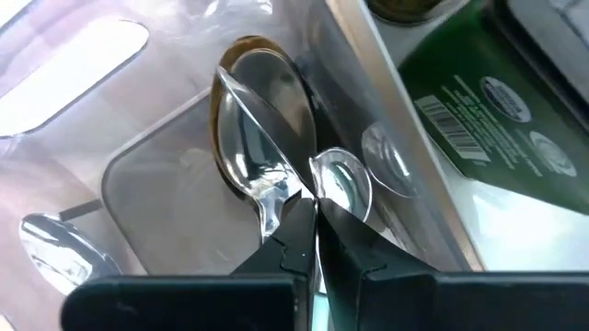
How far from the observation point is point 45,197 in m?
0.163

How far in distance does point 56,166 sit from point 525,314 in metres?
0.199

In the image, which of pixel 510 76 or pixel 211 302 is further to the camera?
pixel 510 76

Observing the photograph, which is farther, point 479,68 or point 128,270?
point 128,270

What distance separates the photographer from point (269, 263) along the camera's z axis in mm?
62

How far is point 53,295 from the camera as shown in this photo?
170 mm

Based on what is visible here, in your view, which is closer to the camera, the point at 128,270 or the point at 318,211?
the point at 318,211

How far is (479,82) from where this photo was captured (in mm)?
72

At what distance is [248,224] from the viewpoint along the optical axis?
14.6 centimetres

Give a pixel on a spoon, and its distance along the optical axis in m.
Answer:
[253, 151], 0.117 m

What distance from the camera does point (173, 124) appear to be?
14.6cm

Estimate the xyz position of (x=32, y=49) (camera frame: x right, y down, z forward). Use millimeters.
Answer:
(-135, -59, 154)

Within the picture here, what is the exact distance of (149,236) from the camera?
156 mm

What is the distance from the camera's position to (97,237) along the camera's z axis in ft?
0.502

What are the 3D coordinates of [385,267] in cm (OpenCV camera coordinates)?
(1.8, 2.1, 6.0)

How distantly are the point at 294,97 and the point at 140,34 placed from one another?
0.281ft

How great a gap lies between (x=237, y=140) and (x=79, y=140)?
3.85 inches

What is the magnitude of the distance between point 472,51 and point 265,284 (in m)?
0.067
